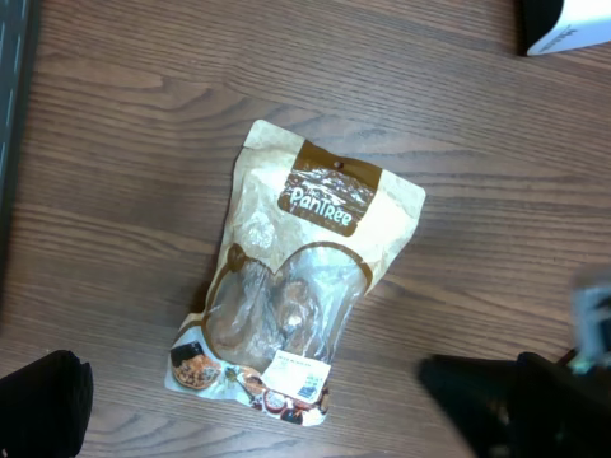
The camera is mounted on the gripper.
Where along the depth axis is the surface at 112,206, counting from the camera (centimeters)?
about 32.9cm
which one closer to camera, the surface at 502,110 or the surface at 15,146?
the surface at 15,146
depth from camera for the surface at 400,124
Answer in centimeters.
about 35.2cm
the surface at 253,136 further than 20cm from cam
yes
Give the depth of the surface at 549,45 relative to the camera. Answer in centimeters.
about 33.8cm
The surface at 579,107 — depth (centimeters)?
about 37.1cm
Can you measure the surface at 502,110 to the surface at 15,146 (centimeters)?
about 39.7cm
